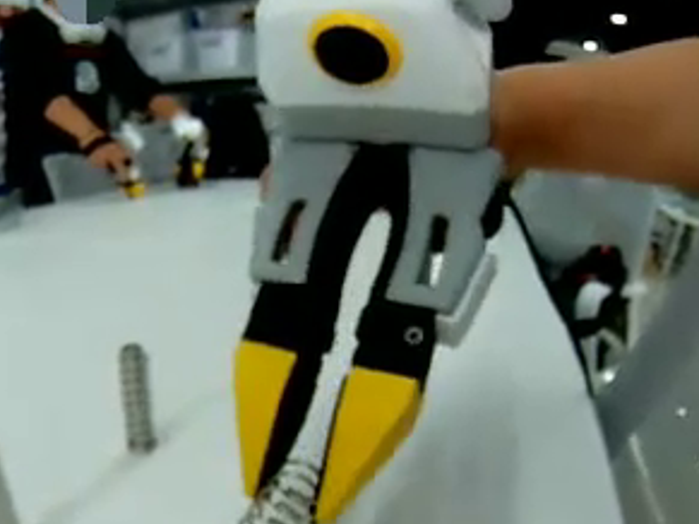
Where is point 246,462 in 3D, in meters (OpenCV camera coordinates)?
(-0.030, 0.059, 0.141)

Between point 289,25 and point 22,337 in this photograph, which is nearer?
point 289,25

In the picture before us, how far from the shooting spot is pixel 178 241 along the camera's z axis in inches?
29.24

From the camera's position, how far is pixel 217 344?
380 millimetres

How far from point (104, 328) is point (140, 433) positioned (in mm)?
194

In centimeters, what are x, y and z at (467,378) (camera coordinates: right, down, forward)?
(8.8, 8.1, 36.2)

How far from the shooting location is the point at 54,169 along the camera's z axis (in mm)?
1273

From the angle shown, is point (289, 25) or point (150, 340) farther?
point (150, 340)

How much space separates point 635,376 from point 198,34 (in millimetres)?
2678

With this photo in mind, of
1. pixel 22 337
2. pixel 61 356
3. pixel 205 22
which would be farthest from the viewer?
pixel 205 22

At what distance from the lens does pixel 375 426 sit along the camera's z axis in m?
0.136

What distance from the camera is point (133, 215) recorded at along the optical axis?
0.987 meters

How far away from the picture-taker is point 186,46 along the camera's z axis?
2.499 metres

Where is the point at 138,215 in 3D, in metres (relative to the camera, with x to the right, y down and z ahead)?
(-0.427, -0.108, 0.989)

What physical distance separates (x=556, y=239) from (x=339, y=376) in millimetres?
1166

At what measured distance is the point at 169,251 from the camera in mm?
676

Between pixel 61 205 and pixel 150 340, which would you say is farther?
pixel 61 205

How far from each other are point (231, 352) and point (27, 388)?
0.497ft

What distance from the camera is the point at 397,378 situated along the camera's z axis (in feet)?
0.458

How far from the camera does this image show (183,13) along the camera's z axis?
288.0cm

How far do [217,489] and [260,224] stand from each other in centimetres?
12.8

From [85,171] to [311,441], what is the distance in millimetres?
1390

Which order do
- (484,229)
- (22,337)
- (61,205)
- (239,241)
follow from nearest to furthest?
(484,229)
(22,337)
(239,241)
(61,205)
